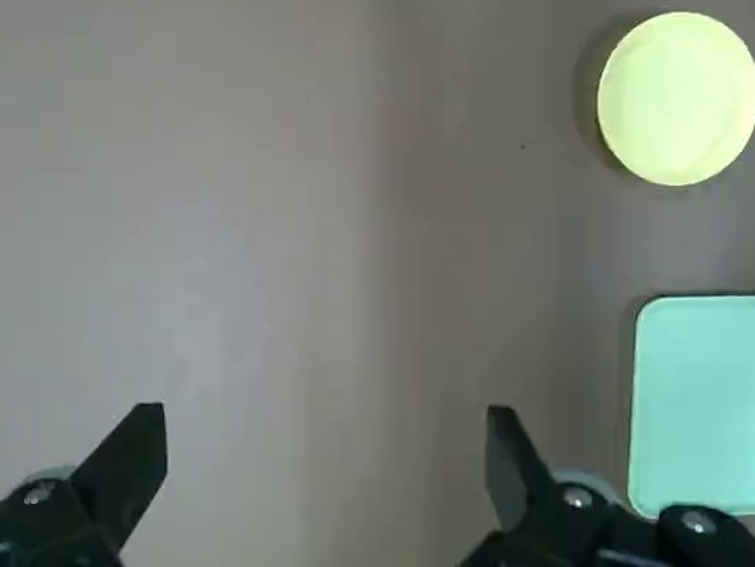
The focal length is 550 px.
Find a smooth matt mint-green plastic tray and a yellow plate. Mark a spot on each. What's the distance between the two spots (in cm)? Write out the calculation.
Smooth matt mint-green plastic tray: pixel (719, 362), depth ≈ 63.8 cm
Yellow plate: pixel (679, 82), depth ≈ 60.3 cm
Offset across the image ≈ 32.7 cm
Depth offset = 63.8 − 60.3 = 3.5 cm
Total distance = √(offset across the image² + depth offset²) = √(32.7² + 3.5²) = 32.9 cm
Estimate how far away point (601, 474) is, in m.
0.642
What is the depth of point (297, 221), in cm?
59.4
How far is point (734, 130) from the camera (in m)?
0.607
